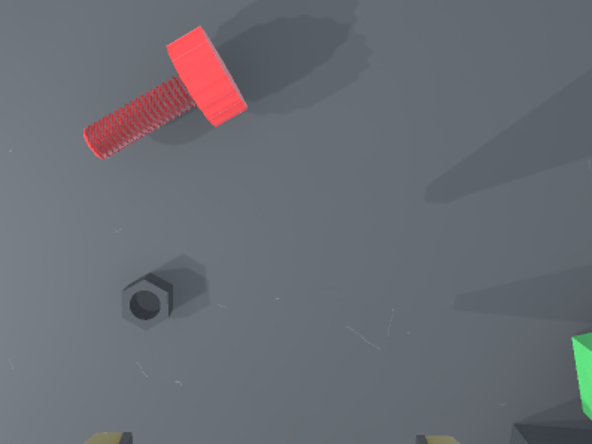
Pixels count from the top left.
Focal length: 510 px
- Where along the depth axis is the spot at (464,85), counting from the camera? Tell me briefly.
- The spot at (464,85) sits about 6.8 in away.
- What's the z-distance of the nut at (142,313) from the camera? Tell me briefly.
- Somewhere near 7.2 in.
- Distance, the nut at (142,313) to the bolt at (172,97)? Tell me briefly.
- 3.1 in or so.
- Checking: how far is the bolt at (172,97) from my camera right now? Tell me briefly.
- Depth: 6.0 in.
- Say the depth of the spot at (363,45). Tell me briefly.
- I'd say 6.7 in.
- Camera-to-spot at (457,395) range? Tell me briefly.
- That's 7.7 in.
- Tell me the distance from the viewpoint to the spot at (561,113). Tell me briefly.
- Looks like 7.0 in.
- Depth to the spot at (231,346), please. Tell me briefly.
- Roughly 7.5 in from the viewpoint.
